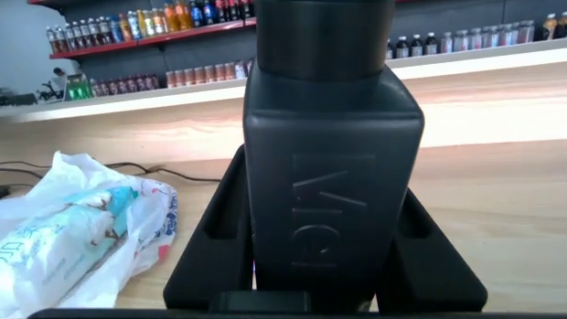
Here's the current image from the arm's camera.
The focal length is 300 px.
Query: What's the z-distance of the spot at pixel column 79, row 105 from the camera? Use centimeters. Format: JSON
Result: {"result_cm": 62.7}
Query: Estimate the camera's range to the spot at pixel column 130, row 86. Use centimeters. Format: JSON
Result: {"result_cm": 211.7}
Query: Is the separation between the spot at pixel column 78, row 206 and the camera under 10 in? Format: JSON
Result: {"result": false}
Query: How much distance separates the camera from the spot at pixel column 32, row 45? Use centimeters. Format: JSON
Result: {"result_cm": 288.9}
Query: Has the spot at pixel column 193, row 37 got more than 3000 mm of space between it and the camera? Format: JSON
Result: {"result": false}
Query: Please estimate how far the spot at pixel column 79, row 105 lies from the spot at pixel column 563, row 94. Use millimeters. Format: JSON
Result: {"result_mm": 932}
